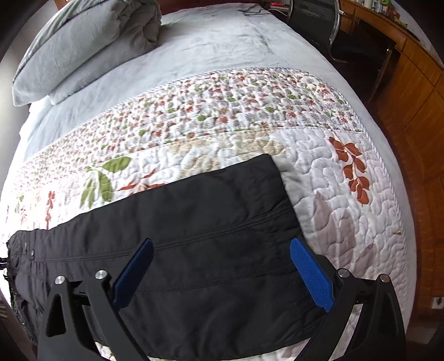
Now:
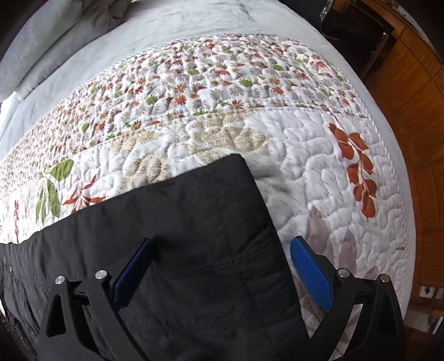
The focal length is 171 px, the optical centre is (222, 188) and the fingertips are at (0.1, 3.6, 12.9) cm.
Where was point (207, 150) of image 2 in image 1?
[246, 153]
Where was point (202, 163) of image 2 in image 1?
[243, 160]
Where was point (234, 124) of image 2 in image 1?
[263, 138]
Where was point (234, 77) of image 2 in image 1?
[261, 105]
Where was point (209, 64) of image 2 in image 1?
[242, 93]
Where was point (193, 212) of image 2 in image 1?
[240, 186]
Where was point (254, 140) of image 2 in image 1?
[276, 148]
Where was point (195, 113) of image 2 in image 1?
[235, 130]
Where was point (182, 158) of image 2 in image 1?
[228, 158]
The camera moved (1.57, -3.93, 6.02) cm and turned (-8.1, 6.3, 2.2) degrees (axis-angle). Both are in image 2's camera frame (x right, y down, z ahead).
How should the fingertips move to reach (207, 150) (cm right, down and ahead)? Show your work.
In image 1: (246, 153)
Lens distortion: small
Without the rotation = (246, 153) rotated by (8.1, -6.3, -2.2) degrees = (226, 127)
Parallax in y = 127 - 150 = -23 px
Pixels from centre = 127 - 188 = -61 px
Depth = (focal length × move down - pixels from centre × move ahead) / parallax = (171 × (-3.93) - (-61) × 6.02) / (-23) = (-672.03 - (-367.22)) / (-23) = -304.81 / (-23) = 13.3 cm
Right of the camera = (x - centre x) × depth / focal length = (207 - 222) × 13.3 / 171 = -1.2 cm
Down from the camera = (y - centre y) × depth / focal length = (150 - 188) × 13.3 / 171 = -3.0 cm
From the fingertips = (right, down, depth) - fingertips = (-1.2, -3.0, 13.3) - (0.1, 3.6, 12.9) = (-1.3, -6.6, 0.4) cm
Between the fingers? no
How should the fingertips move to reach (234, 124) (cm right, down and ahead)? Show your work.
In image 1: (263, 138)
Lens distortion: small
Without the rotation = (263, 138) rotated by (8.1, -6.3, -2.2) degrees = (243, 110)
Parallax in y = 110 - 124 = -14 px
Pixels from centre = 110 - 188 = -78 px
Depth = (focal length × move down - pixels from centre × move ahead) / parallax = (171 × (-3.93) - (-78) × 6.02) / (-14) = (-672.03 - (-469.56)) / (-14) = -202.47 / (-14) = 14.5 cm
Right of the camera ≈ 1.0 cm
Down from the camera ≈ -5.7 cm
From the fingertips = (right, down, depth) - fingertips = (1.0, -5.7, 14.5) - (0.1, 3.6, 12.9) = (0.9, -9.3, 1.6) cm
Between the fingers? no
